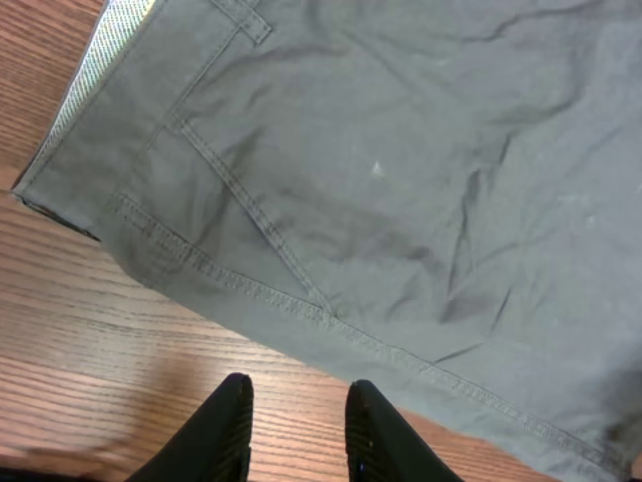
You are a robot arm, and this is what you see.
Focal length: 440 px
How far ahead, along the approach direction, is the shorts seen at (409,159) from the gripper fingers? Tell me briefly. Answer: Roughly 18.3 cm.
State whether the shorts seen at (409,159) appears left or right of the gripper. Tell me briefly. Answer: Should be right.
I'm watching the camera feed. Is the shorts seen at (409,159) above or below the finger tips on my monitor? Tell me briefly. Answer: The shorts seen at (409,159) appears above the finger tips in the image.
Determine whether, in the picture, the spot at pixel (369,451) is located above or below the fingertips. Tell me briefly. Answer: The spot at pixel (369,451) appears below the fingertips in the picture.
